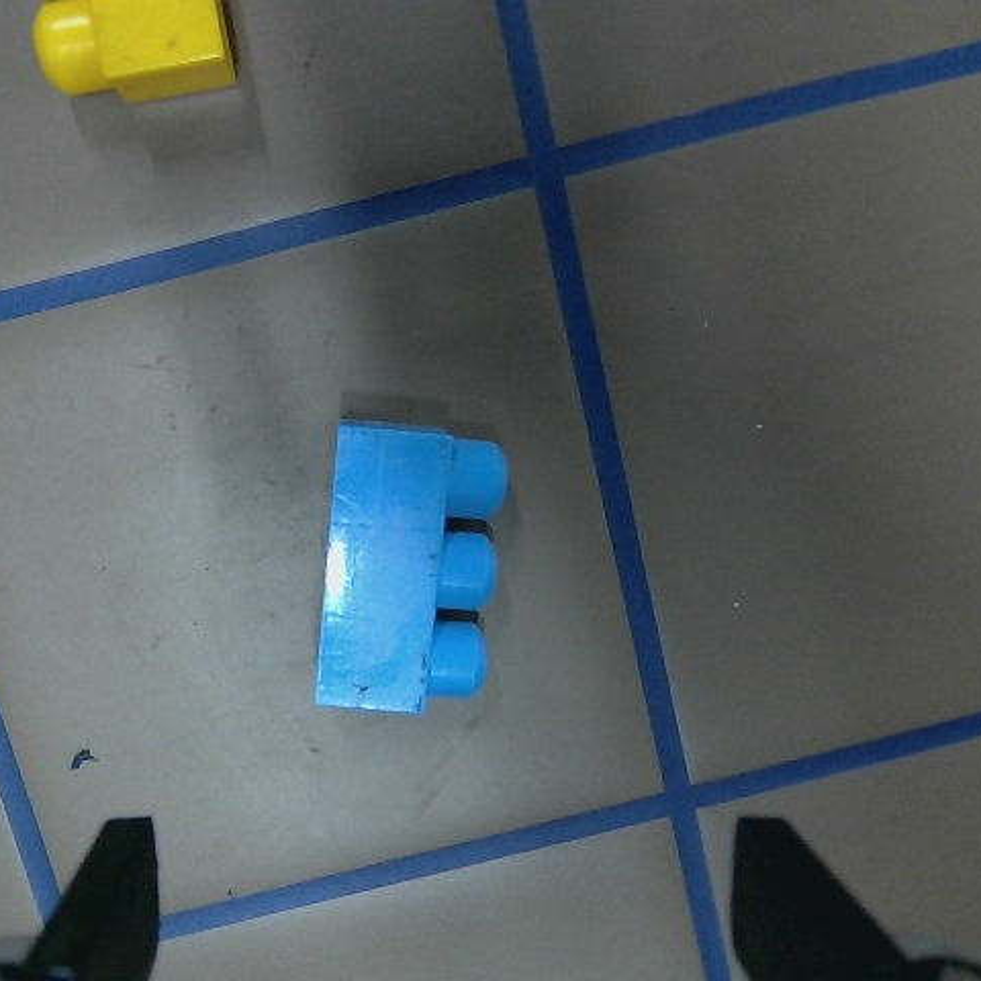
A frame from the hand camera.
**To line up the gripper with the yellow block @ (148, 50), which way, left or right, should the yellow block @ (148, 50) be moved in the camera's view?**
right

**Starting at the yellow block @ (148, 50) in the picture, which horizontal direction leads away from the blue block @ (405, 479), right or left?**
left

